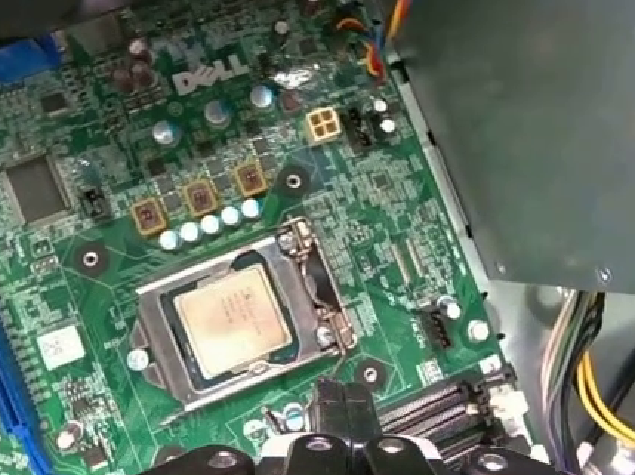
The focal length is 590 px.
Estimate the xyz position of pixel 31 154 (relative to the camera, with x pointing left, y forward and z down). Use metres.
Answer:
(0.097, 0.197, -0.028)

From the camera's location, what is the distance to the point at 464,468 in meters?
0.107

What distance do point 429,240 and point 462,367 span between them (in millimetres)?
49

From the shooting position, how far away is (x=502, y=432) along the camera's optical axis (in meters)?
0.211

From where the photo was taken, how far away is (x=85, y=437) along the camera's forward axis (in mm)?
200

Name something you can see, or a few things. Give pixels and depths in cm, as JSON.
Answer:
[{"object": "metal-framed socket", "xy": [316, 298], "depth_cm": 20.9}, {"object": "cpu", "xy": [234, 311], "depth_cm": 20.2}, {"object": "green motherboard", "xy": [67, 253], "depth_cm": 20.1}]

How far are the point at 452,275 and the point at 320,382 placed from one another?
8.0cm

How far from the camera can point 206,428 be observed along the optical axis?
206 mm

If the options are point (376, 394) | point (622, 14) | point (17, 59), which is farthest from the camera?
point (376, 394)

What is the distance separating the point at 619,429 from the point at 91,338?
17.6cm

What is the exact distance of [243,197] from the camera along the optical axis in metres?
0.209

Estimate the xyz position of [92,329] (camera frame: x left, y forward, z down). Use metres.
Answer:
(0.077, 0.201, 0.031)

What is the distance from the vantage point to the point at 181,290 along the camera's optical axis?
0.659 feet

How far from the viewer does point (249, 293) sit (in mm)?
203

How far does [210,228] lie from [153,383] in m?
0.057

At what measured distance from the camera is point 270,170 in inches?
8.33

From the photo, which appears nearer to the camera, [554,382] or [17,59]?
[17,59]

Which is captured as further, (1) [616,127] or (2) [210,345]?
(2) [210,345]
